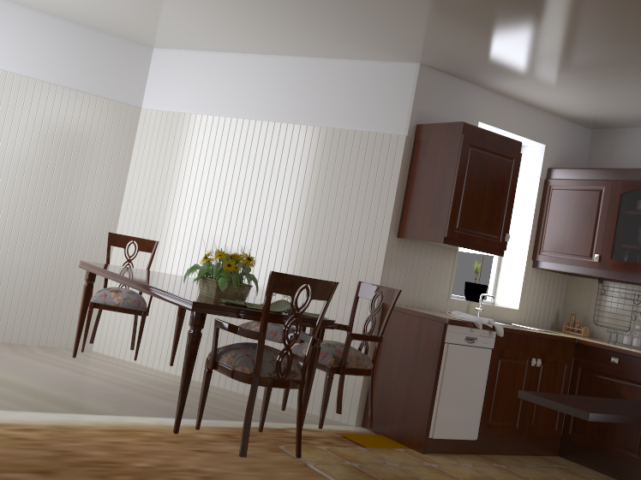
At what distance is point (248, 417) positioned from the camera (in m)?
3.07

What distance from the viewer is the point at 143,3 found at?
15.8ft

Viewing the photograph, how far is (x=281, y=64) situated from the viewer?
5503 mm

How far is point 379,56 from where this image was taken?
16.7 feet

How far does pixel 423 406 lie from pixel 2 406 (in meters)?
2.38

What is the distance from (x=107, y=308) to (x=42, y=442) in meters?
1.36

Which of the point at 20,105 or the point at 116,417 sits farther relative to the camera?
the point at 20,105

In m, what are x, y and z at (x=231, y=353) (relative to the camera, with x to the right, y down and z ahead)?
(-0.38, 0.48, 3.22)

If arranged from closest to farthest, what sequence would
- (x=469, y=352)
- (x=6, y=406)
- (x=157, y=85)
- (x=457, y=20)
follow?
1. (x=6, y=406)
2. (x=457, y=20)
3. (x=469, y=352)
4. (x=157, y=85)

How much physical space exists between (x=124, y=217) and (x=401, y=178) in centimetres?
224

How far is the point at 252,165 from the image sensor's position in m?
5.50

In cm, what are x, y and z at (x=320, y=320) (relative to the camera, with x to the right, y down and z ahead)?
(0, 34, 322)

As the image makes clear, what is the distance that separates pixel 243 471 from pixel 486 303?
9.79 ft

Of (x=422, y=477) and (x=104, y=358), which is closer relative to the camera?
(x=422, y=477)

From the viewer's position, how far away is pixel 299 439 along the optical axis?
3.20 metres

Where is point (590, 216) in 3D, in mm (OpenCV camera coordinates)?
(1925, -170, 5520)

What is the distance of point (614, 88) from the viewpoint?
16.1ft

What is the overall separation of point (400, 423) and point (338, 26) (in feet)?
8.13

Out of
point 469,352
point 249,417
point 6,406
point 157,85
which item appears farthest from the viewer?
point 157,85

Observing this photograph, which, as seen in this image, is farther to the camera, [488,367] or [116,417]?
[488,367]

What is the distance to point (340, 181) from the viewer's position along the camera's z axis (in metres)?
5.22

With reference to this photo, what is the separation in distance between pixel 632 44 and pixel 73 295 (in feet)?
13.8

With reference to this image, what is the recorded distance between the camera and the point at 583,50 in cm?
427
